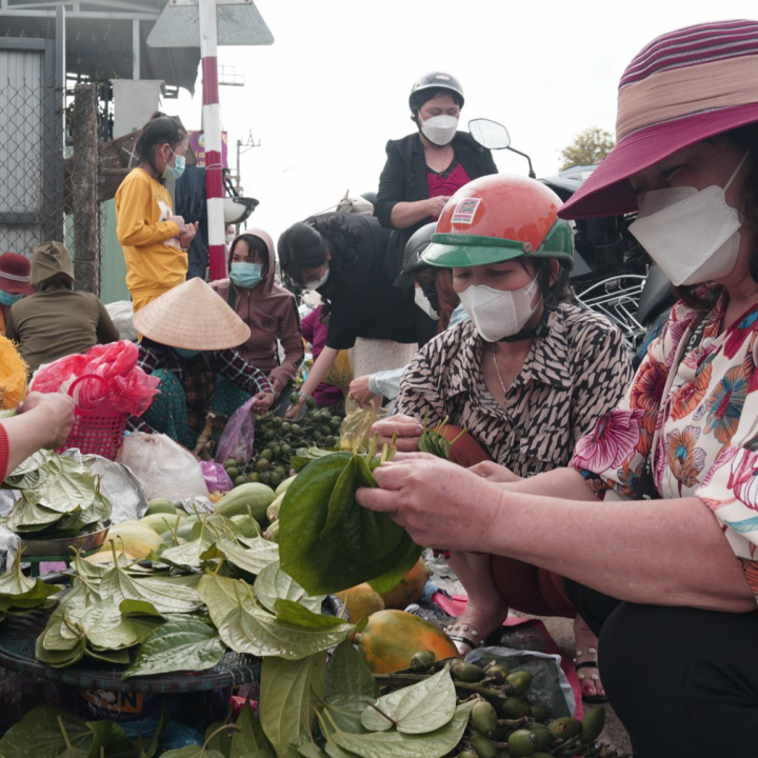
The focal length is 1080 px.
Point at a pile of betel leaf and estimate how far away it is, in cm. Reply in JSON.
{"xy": [340, 529], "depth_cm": 128.6}
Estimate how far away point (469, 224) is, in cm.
187.0
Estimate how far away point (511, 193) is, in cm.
187.9
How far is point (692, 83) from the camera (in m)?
1.20
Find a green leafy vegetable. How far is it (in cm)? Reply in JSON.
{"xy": [259, 623], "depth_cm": 136.2}
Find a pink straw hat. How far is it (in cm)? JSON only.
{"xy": [709, 104], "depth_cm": 118.8}
